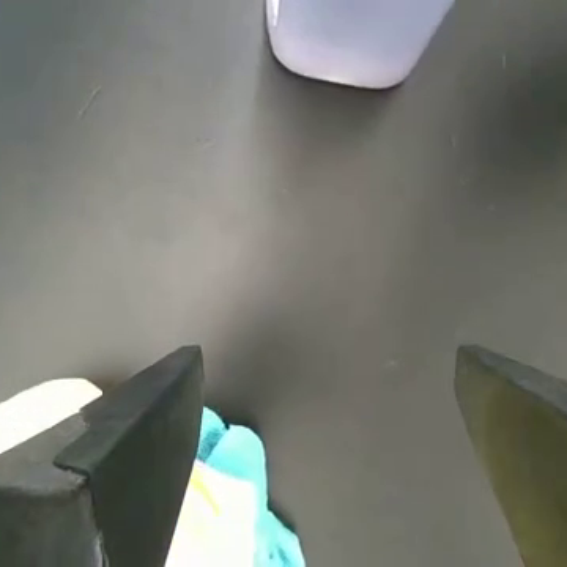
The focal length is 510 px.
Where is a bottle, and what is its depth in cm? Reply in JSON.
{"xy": [347, 41], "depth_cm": 24.0}
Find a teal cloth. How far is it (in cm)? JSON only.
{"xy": [232, 448], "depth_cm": 23.9}
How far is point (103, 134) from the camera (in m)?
0.272
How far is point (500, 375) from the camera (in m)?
0.088
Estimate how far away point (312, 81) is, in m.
0.281
